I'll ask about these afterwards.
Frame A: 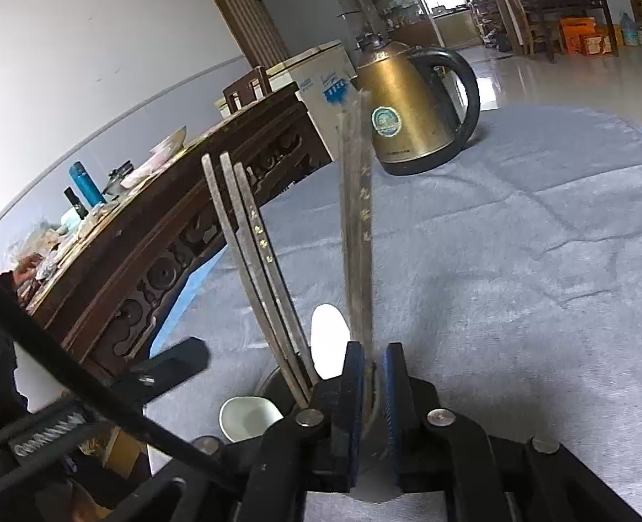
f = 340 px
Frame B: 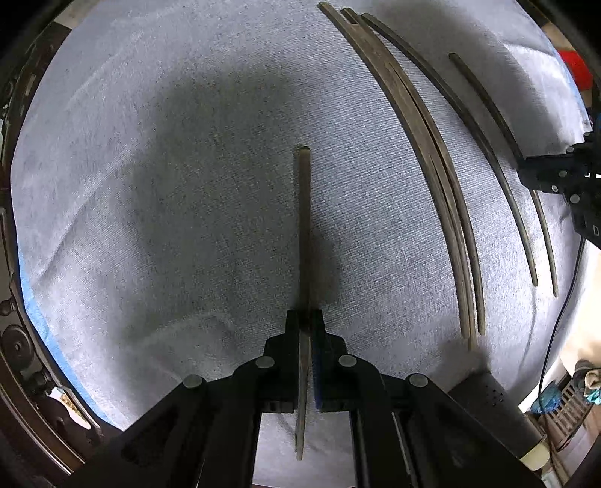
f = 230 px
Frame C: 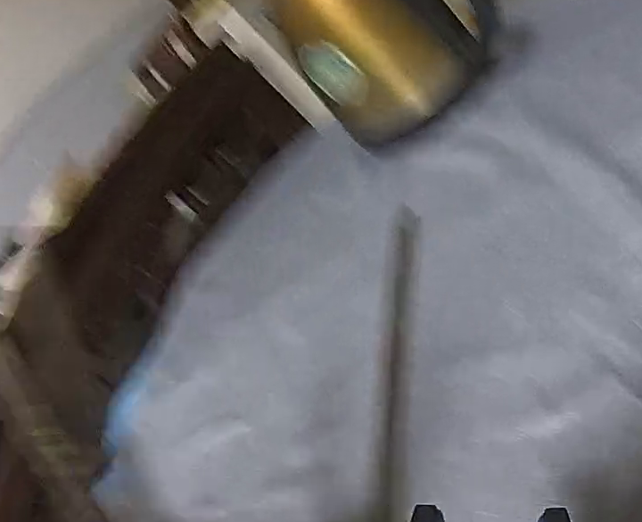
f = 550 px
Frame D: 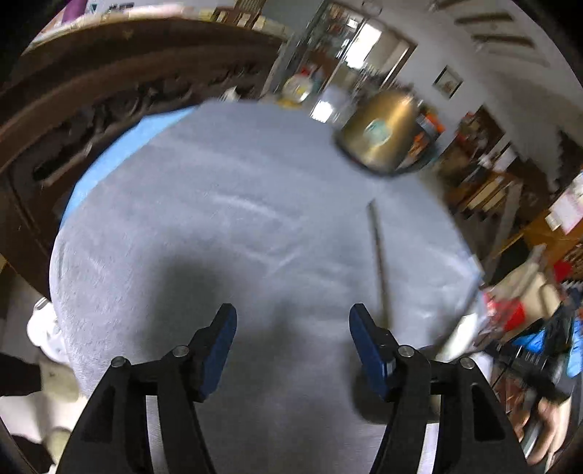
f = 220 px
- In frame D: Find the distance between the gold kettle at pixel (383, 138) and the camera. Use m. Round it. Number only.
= 0.40
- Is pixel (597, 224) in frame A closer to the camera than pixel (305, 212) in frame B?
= Nope
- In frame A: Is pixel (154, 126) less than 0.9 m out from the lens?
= Nope
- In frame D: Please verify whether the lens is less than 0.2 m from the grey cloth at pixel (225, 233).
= Nope
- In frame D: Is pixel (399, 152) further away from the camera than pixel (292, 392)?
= Yep
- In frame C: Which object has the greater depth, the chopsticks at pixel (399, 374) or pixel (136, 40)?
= pixel (136, 40)
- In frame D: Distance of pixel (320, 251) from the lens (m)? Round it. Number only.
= 0.28
